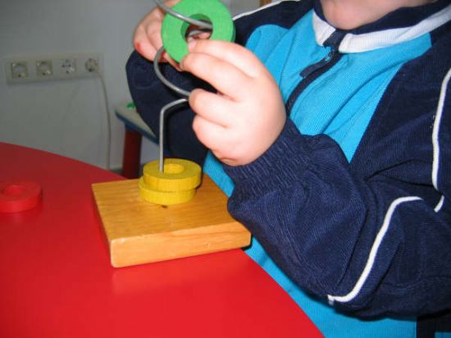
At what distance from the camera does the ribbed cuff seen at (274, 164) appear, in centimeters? 67.2cm.
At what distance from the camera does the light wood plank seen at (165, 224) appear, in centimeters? 70.4cm.
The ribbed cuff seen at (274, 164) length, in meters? 0.088m.
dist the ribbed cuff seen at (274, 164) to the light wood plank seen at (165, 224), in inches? 4.9in.
